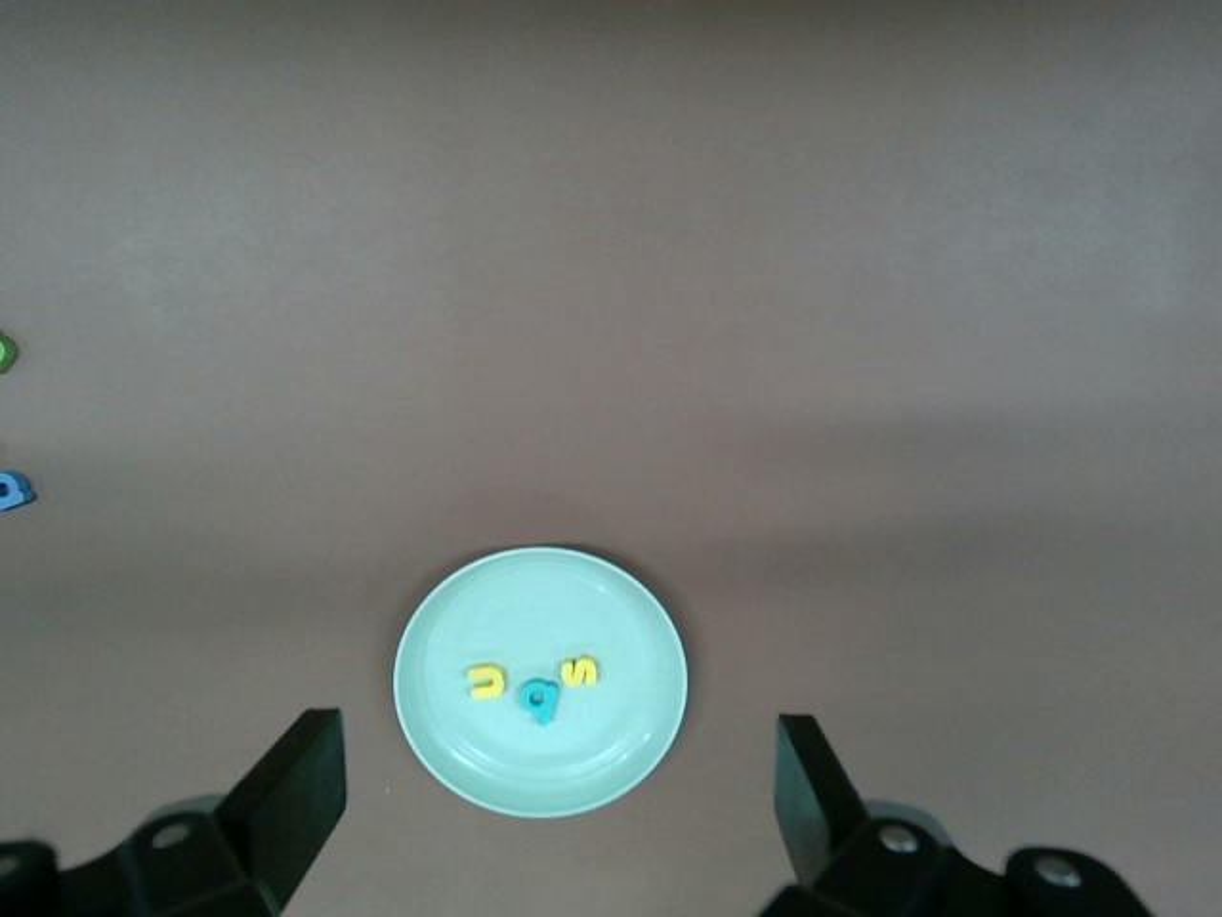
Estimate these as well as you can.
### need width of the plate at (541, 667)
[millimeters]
About 197 millimeters, judging by the image.

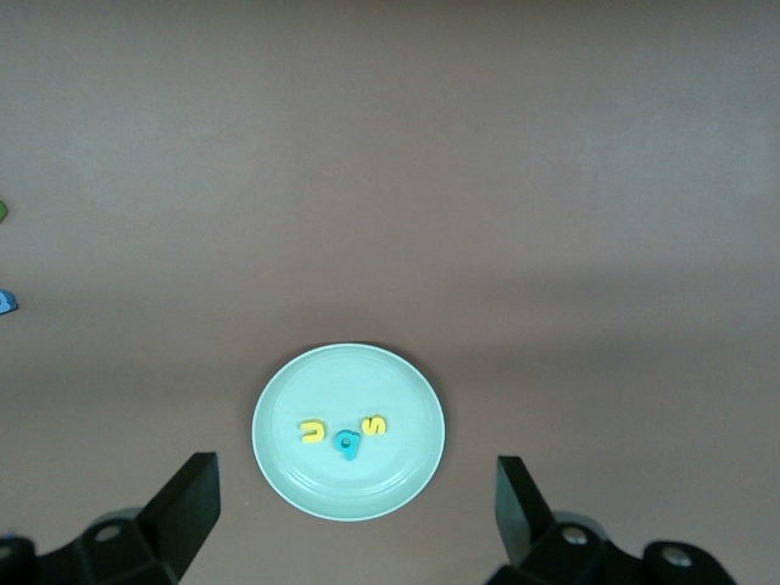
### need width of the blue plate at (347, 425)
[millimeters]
About 197 millimeters, judging by the image.

